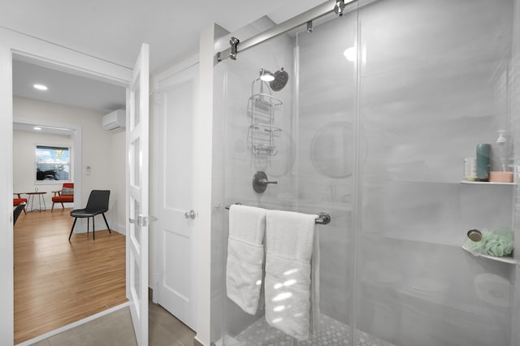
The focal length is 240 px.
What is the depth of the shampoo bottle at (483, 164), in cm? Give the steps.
Edge pixels: (483, 143), (483, 181)
Real span ≈ 16.3 cm
Span in pixels = 181 − 143 = 38 px
Depth = focal length × real span ÷ span in pixels = 240 × 16.3 ÷ 38 = 102.9 cm
